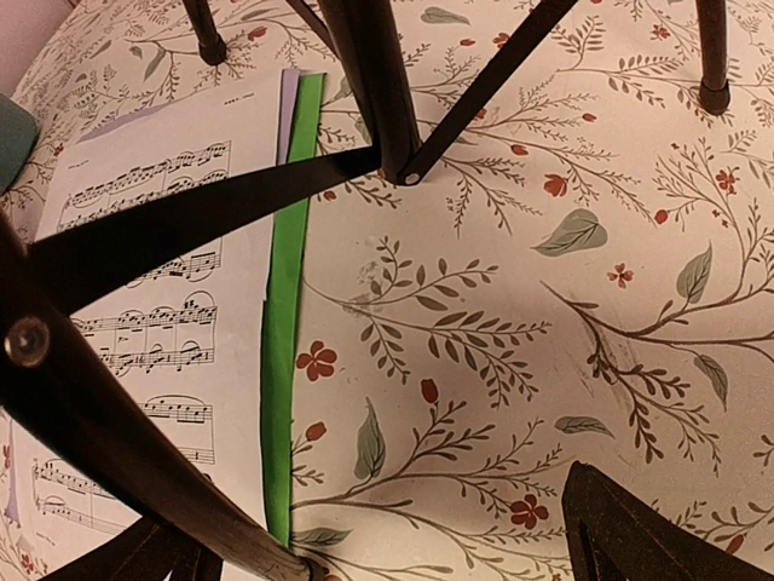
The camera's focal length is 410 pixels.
Which direction should a lid resting on the tripod leg at <714, 91> be shifted in the image to cover the page at <175, 333> instead, left or right?
Answer: Left.
To line the tripod leg at <714, 91> up vertically with the page at <175, 333> in the picture, must the tripod leg at <714, 91> slide to the left?
Answer: Yes.
Sliding a ruler held flat across the picture from its bottom edge upward, which of the page at <175, 333> or the tripod leg at <714, 91> does the ruler reach first?
Answer: The page.
